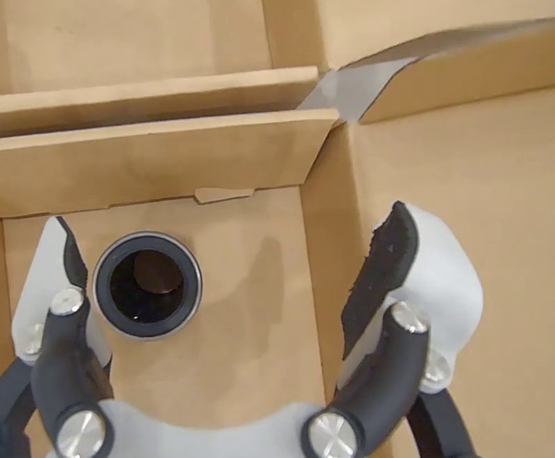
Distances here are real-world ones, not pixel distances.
Length of the straight line joining the spot at pixel (203, 356) and the spot at pixel (227, 55)? Answer in a sentence. My estimate is 8.1 inches.
What depth does the camera see the spot at pixel (98, 35) at? Tell me briefly. 8.0 inches or so.
Could you figure out which of the spot at pixel (161, 268) and the spot at pixel (515, 429) is farther away? Answer in a sentence. The farther one is the spot at pixel (161, 268).
Is the gap between the camera and the spot at pixel (459, 191) smaller than 3 inches? No
